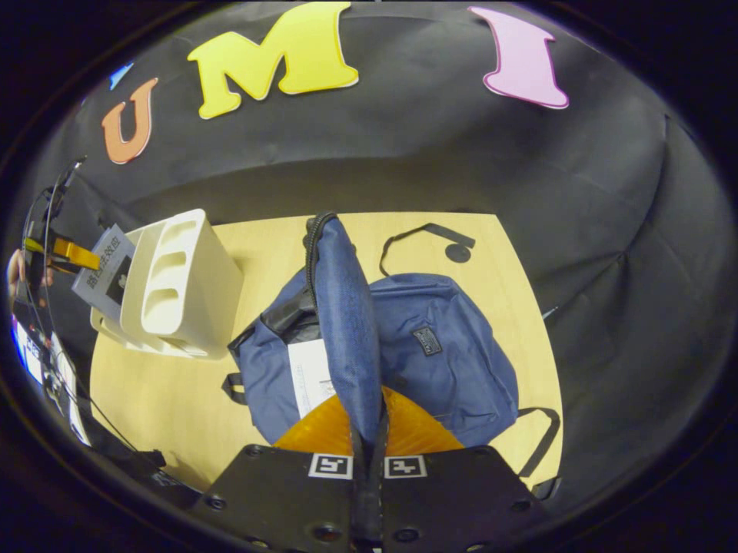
Identify the one closer to the camera: the black strap located at (453, 236) or the spot at (554, 329).
black strap located at (453, 236)
Is the blue schoolbag located at (447, 352) in excess of 55 cm from the lens? (yes/no)
No.
Estimate how far from the lens the white sheet located at (309, 376) is. Use cm. No need to be exact.
33
what depth is the spot at (263, 269) at
Use cm. No need to be exact.
52
